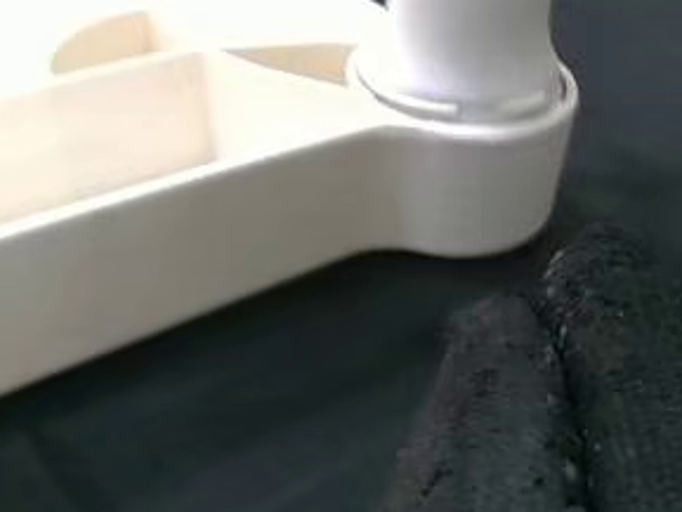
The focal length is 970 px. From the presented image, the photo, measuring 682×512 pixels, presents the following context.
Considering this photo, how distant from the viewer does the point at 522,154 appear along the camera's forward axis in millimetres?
246

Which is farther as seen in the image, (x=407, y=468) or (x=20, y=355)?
(x=20, y=355)

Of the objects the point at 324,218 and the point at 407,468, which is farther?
the point at 324,218

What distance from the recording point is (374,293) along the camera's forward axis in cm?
24.1

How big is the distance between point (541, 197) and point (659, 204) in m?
0.042

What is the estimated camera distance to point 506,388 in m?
0.072

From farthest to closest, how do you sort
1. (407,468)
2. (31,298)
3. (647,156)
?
(647,156), (31,298), (407,468)

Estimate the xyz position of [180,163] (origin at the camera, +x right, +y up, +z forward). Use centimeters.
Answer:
(-4.3, 2.5, 27.1)

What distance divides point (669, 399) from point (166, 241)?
0.176 m

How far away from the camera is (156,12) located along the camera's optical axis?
0.316 metres

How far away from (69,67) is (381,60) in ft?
0.285

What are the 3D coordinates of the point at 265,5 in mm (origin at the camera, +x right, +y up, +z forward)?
(-22, 76, 296)

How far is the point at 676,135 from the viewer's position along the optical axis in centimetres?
30.4

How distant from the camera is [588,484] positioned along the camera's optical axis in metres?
0.063

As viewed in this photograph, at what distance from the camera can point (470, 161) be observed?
0.798ft

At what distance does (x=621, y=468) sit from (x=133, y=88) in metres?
0.221

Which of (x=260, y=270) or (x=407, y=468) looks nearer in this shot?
(x=407, y=468)

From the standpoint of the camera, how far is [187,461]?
0.200m

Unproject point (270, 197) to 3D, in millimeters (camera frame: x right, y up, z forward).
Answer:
(-16, 14, 239)

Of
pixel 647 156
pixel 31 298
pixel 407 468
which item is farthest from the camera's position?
pixel 647 156

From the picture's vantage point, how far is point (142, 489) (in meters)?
0.194

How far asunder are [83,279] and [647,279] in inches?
6.37

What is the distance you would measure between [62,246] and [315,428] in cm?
6.7
